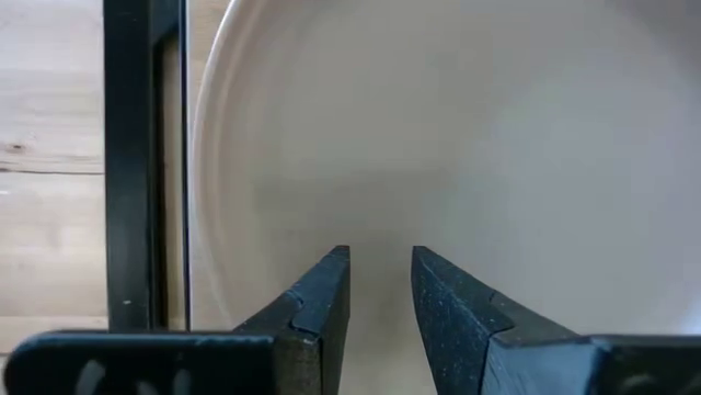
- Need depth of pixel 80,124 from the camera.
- The depth is 25.1 cm.
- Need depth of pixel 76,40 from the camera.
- The depth is 24.4 cm.
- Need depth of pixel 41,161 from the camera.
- The depth is 25.4 cm.
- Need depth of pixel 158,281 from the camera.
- The depth is 25.5 cm.
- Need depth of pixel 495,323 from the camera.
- The depth is 6.2 cm.
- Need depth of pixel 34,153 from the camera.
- The depth is 25.3 cm.
